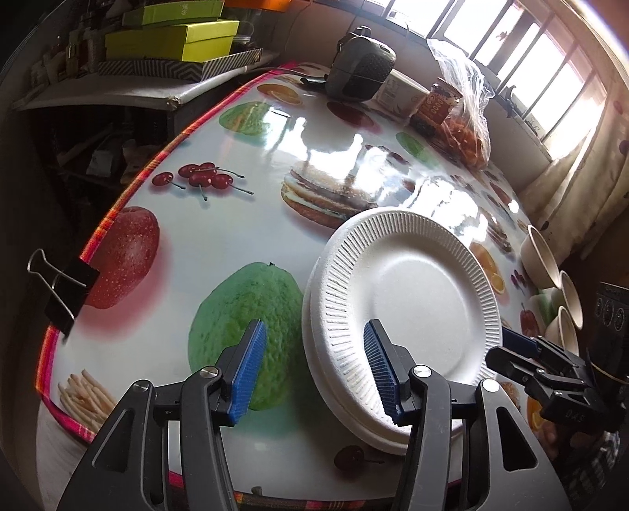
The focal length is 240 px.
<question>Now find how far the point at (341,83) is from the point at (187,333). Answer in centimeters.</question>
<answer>About 40.6 centimeters</answer>
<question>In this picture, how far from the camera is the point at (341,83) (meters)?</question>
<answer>About 0.315 meters</answer>
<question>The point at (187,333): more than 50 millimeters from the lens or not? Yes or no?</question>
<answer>Yes</answer>
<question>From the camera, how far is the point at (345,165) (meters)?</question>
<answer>About 0.244 meters</answer>
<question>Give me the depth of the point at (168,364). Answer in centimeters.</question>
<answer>About 10.6 centimeters</answer>
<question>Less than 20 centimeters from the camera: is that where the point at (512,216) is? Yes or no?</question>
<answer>No</answer>
